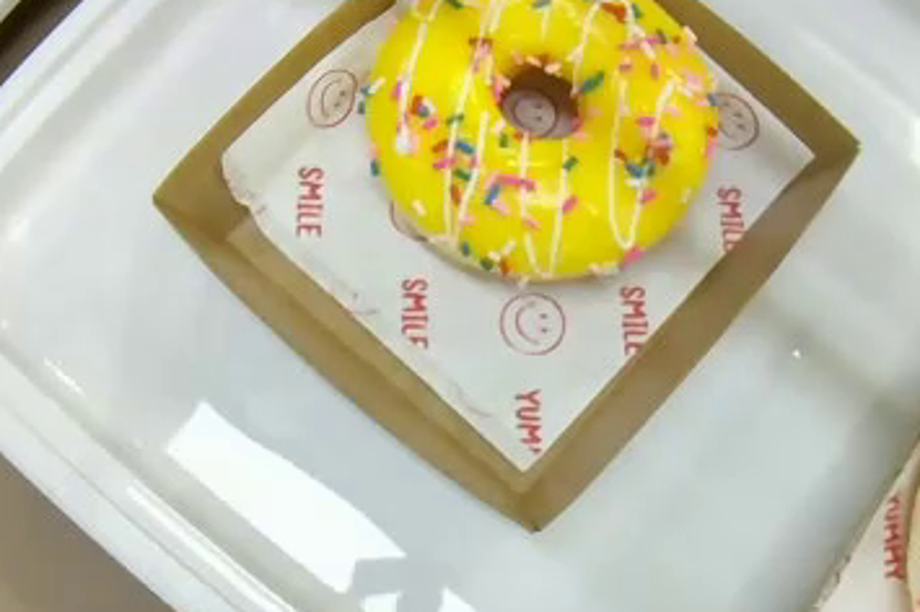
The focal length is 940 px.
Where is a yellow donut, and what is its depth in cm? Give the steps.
Position in the image: (517, 203)
Opposite edges: (395, 29), (683, 209)
Size in the image = √((683 − 395)² + (209 − 29)²) = 340 px
True size ≈ 8.9 cm
Depth = focal length × true size / size in the image = 940 × 8.9 / 340 = 24.6 cm
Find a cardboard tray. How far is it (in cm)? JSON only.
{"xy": [195, 195], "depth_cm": 22.9}
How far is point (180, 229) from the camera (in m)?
0.22
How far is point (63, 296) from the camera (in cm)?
23.8
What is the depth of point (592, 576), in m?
0.24
